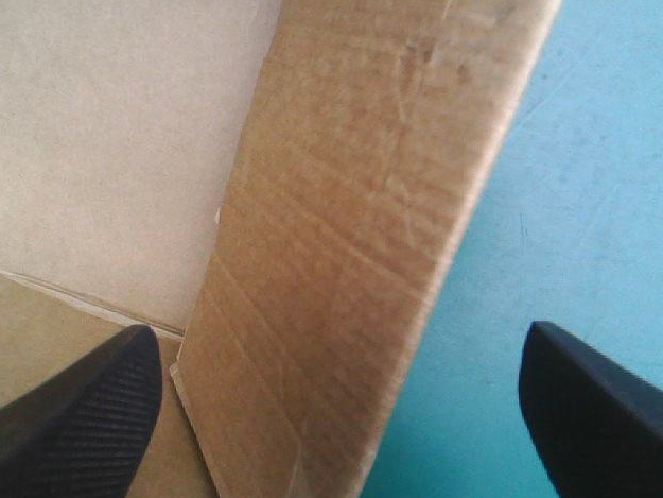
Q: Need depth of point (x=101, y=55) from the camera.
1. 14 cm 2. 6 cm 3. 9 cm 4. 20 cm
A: 4
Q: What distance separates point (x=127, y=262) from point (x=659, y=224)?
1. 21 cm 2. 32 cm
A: 1
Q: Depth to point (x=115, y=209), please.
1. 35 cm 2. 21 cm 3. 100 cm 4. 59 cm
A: 2
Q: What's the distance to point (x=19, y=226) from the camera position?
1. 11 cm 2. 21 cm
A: 2
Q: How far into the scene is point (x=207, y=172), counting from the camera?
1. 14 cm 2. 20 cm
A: 2
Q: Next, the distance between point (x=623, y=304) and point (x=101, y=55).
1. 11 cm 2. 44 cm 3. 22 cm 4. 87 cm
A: 3
